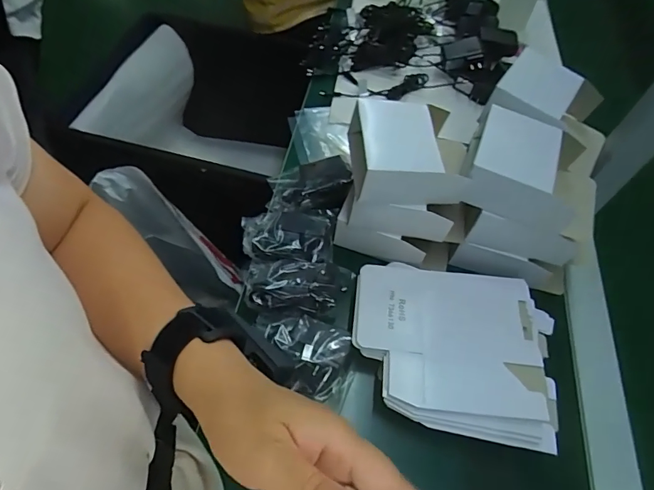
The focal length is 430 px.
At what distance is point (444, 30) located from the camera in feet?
2.69

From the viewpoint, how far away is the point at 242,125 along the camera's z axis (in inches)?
47.15

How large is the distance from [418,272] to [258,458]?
0.36 metres

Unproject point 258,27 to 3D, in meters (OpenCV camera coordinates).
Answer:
(-0.165, -0.527, 1.049)

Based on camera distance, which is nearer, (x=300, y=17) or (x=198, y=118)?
(x=300, y=17)

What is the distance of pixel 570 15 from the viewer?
1.26 meters

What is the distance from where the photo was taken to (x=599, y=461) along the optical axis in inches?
20.23

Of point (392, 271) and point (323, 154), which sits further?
point (323, 154)

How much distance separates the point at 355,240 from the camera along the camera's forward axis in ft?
1.81

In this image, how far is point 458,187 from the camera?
454mm

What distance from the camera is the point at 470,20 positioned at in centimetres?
80.9

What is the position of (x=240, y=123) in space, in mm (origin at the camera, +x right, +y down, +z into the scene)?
(-238, -337, 1195)

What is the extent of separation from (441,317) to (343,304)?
11.4cm

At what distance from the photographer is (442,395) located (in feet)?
1.41

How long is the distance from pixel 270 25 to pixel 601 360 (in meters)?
0.96

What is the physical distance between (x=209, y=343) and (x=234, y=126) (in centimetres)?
104.4

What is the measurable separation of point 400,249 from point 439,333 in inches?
4.57

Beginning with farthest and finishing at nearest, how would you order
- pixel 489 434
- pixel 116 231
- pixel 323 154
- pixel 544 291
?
pixel 323 154 > pixel 544 291 > pixel 489 434 > pixel 116 231

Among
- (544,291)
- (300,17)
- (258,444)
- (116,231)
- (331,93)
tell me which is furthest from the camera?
(300,17)

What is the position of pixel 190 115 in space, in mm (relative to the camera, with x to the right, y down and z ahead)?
(-371, -354, 1182)

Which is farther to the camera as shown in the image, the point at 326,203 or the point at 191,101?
the point at 191,101

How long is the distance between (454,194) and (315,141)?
0.27 m

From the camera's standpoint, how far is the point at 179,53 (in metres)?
0.99
